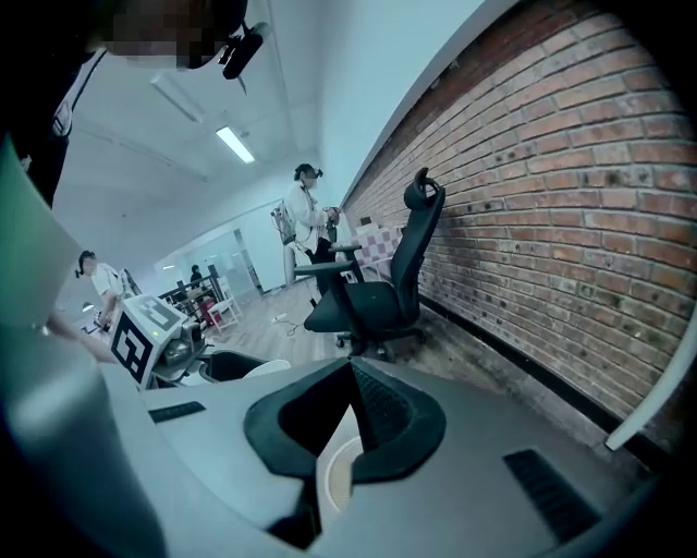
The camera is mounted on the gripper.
more distant: the spot at pixel (381, 143) or the spot at pixel (356, 191) = The spot at pixel (356, 191).
the spot at pixel (318, 144) observed depth = 301 cm.
greater camera distance (the spot at pixel (264, 259), the spot at pixel (358, 242)) = The spot at pixel (264, 259).
lens-to-spot at pixel (292, 350) distance = 141 cm.
the spot at pixel (292, 350) distance from the spot at pixel (318, 144) = 393 cm.
range to the spot at pixel (398, 184) = 123 cm.
the spot at pixel (356, 191) / the spot at pixel (398, 184) distance = 127 cm.
